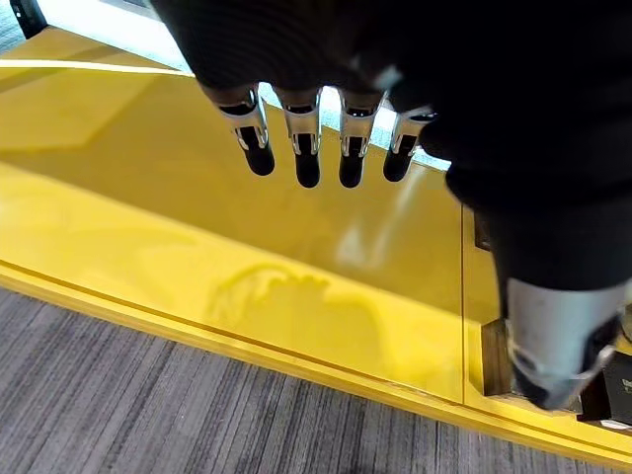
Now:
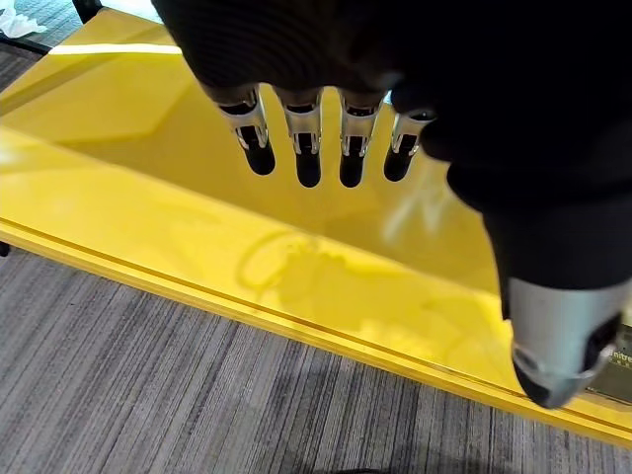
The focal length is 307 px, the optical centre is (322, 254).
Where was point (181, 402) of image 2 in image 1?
[102, 432]
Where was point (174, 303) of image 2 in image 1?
[104, 325]
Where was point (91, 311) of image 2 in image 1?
[7, 333]
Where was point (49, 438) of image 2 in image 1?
out of view
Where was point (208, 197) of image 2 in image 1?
[139, 207]
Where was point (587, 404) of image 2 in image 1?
[515, 408]
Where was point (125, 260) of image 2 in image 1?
[39, 270]
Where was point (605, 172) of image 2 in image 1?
on the gripper
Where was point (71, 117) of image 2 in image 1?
[0, 126]
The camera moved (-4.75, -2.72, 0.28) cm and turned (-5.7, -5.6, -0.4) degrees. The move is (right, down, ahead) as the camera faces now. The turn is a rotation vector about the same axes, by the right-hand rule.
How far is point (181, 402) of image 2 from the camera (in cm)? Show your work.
Match in image 1: (102, 432)
Lens distortion: small
With the camera's turn undone = (102, 432) rotated by (5.7, 5.6, 0.4) degrees = (153, 383)
Parallax in x = 153 - 181 = -28 px
Pixels from centre = 153 - 322 = -169 px
Depth = (focal length * move right - pixels from centre * move ahead) / parallax = (307 * (-4.75) - (-169) * 0.28) / (-28) = (-1458.25 - (-47.32)) / (-28) = -1410.93 / (-28) = 50.4 cm
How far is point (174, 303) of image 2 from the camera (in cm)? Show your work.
Match in image 1: (104, 325)
Lens distortion: small
With the camera's turn undone = (104, 325) rotated by (5.7, 5.6, 0.4) degrees = (149, 289)
Parallax in x = 149 - 174 = -25 px
Pixels from centre = 149 - 322 = -173 px
Depth = (focal length * move right - pixels from centre * move ahead) / parallax = (307 * (-4.75) - (-173) * 0.28) / (-25) = (-1458.25 - (-48.44)) / (-25) = -1409.81 / (-25) = 56.4 cm
